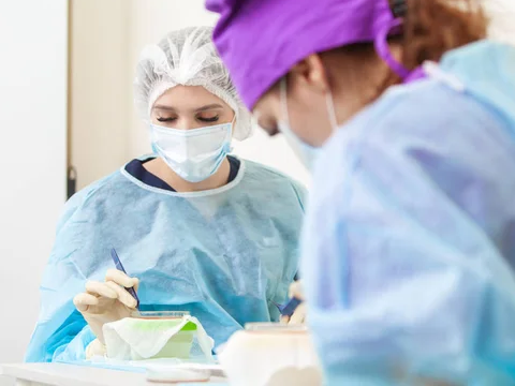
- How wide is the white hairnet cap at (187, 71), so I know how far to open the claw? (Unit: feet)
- 0.8 feet
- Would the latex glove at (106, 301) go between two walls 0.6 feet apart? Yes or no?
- Yes
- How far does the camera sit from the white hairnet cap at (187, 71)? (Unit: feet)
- 7.6 feet
